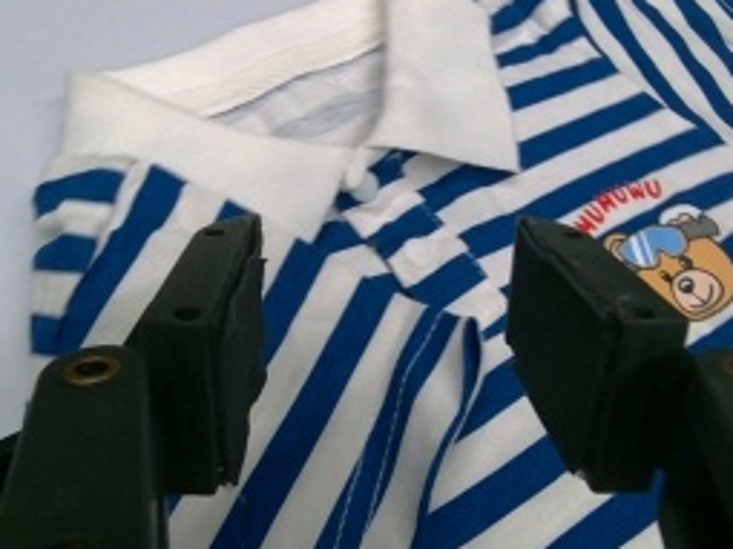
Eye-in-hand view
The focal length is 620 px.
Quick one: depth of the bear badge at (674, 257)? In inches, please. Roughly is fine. About 7 inches
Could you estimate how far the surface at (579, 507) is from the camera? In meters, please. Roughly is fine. About 0.14 meters
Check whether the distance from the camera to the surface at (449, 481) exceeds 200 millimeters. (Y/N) N
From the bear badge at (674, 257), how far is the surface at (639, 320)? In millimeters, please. About 123 millimeters
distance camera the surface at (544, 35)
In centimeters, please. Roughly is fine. About 22 centimeters
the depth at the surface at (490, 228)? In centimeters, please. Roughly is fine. About 18 centimeters
